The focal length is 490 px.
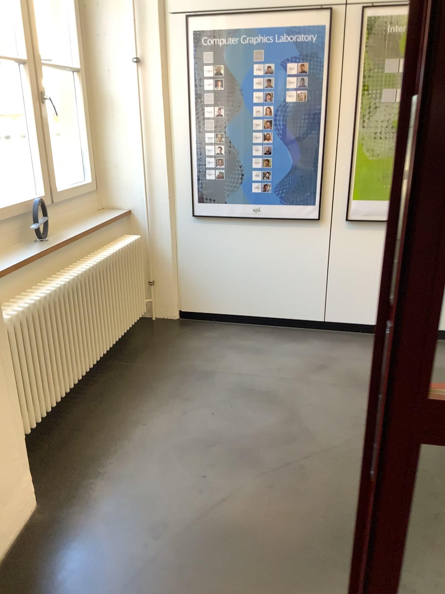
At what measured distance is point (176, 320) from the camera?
153 inches

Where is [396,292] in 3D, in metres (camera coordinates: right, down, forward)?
(0.28, 0.00, 0.80)

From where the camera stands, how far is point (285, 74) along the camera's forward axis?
10.4 feet

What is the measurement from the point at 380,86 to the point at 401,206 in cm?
266

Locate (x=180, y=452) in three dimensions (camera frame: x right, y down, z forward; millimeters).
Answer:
(-198, 787, 2398)

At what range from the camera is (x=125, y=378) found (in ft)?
10.0

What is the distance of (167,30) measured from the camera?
3219 mm

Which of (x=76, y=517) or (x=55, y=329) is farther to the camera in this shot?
(x=55, y=329)

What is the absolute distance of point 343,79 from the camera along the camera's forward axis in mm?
3117

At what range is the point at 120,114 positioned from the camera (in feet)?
11.4

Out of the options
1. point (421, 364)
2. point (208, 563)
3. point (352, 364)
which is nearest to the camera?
point (421, 364)

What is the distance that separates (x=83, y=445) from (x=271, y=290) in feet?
5.97

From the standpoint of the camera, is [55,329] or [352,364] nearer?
[55,329]

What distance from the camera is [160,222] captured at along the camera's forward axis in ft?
12.1

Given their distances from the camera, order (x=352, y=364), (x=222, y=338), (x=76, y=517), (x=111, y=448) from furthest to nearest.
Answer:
(x=222, y=338) > (x=352, y=364) > (x=111, y=448) > (x=76, y=517)

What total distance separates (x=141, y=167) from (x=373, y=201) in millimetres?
1649

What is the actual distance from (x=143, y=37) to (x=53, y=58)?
61cm

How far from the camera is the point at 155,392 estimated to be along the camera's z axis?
2.92m

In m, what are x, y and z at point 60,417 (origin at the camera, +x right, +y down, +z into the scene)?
(-0.87, 0.69, 2.66)

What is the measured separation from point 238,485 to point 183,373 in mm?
1052

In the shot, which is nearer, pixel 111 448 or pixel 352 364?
pixel 111 448

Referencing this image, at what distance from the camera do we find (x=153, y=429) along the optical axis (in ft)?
8.44

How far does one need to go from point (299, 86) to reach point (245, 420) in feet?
6.91
